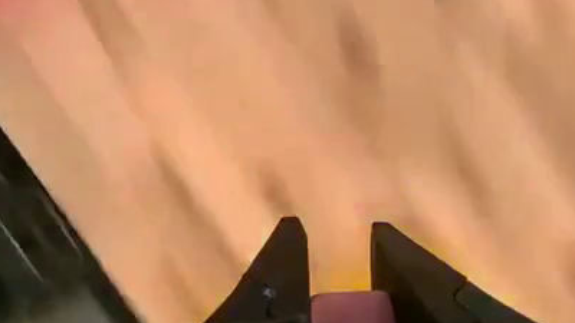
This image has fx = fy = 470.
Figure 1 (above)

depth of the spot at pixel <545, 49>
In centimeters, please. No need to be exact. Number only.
29
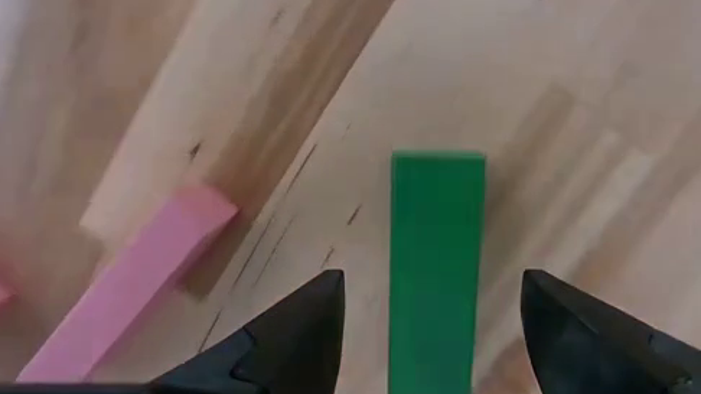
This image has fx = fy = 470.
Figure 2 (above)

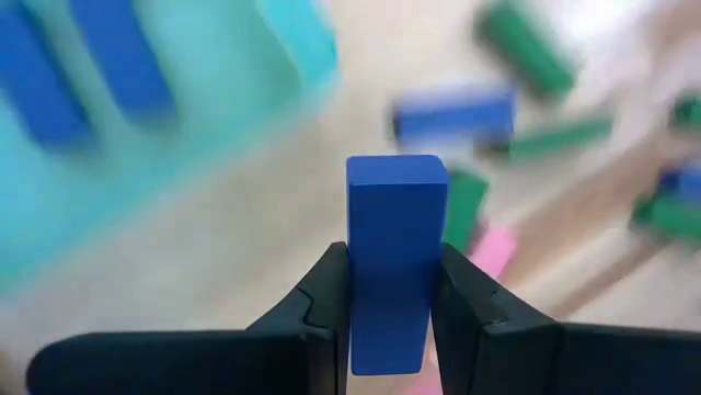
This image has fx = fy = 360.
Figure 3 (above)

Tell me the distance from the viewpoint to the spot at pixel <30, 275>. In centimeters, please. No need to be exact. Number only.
20
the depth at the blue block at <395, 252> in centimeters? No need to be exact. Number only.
10
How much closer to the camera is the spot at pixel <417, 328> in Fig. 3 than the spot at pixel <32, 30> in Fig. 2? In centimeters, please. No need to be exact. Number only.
3
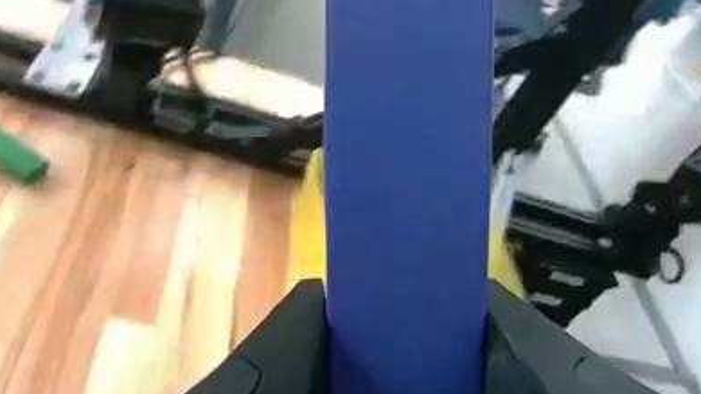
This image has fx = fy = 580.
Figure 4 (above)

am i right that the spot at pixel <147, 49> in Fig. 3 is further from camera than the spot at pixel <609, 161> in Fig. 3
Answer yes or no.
no
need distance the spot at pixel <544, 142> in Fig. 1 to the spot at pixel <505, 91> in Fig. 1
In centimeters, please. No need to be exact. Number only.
4
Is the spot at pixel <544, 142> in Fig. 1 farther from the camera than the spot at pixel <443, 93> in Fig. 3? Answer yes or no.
yes
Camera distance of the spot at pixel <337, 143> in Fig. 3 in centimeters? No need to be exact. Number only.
22
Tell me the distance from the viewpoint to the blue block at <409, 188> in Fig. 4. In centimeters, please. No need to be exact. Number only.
9
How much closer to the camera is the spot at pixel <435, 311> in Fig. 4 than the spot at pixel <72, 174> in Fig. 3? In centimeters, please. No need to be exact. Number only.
11
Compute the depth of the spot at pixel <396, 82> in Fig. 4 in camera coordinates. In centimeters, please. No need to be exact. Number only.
9
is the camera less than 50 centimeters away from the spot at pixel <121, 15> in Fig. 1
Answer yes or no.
yes
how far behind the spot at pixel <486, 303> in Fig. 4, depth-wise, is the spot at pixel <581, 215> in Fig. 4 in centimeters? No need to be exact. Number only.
64
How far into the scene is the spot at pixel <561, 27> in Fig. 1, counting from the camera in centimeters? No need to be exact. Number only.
29
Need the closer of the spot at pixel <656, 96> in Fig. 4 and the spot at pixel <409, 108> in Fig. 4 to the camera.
spot at pixel <409, 108> in Fig. 4
